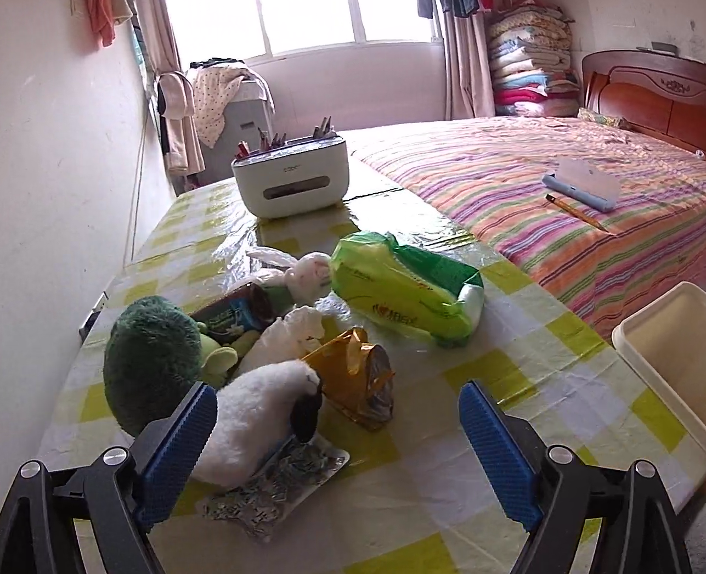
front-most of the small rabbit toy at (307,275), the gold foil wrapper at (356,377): gold foil wrapper
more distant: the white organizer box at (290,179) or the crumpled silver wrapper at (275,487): white organizer box
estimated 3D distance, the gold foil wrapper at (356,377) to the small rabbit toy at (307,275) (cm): 12.9
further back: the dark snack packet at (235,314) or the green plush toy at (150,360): dark snack packet
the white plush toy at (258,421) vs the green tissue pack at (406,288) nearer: white plush toy
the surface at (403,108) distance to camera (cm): 262.1
